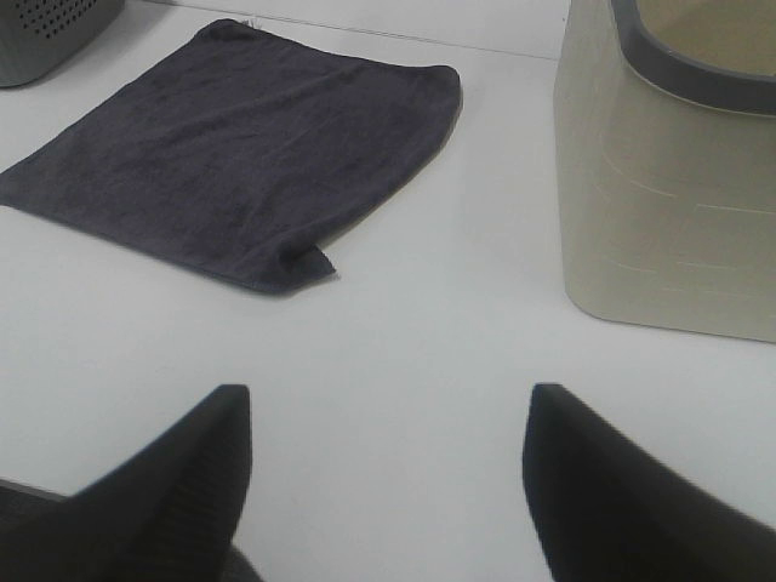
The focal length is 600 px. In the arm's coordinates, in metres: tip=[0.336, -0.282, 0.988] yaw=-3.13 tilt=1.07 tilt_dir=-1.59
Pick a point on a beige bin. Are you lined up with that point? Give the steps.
Beige bin: pixel (667, 84)
Going straight down, the gripper lands: below the image
Offset right in the image ≈ 0.138 m
Offset up in the image ≈ 0.199 m
Image right, in the arm's axes = (cos(yaw), sin(yaw)) = (cos(-3.13), sin(-3.13)) = (-1.000, -0.012)
Image up, in the arm's axes = (-sin(yaw), cos(yaw)) = (0.012, -1.000)
Move = offset right × image right + offset up × image up = 0.138 × (-1.000, -0.012) + 0.199 × (0.012, -1.000) = (-0.136, -0.201) m
Goal = tip + move = (0.336, -0.282) + (-0.136, -0.201) = (0.200, -0.483) m
Distance to move = √((-0.136)² + (-0.201)²) = 0.243 m
Lined up (within 0.02 m)? 0.243 ≥ 0.02, so no
